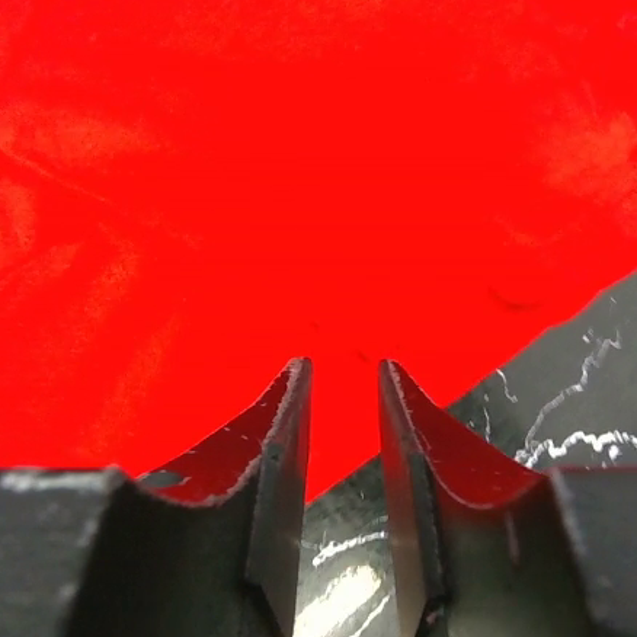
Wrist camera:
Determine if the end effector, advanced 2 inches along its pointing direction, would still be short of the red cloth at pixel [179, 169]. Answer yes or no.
Yes.
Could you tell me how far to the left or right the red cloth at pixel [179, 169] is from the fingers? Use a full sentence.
The off-center distance of the red cloth at pixel [179, 169] from the gripper centerline is 5.2 centimetres to the left.
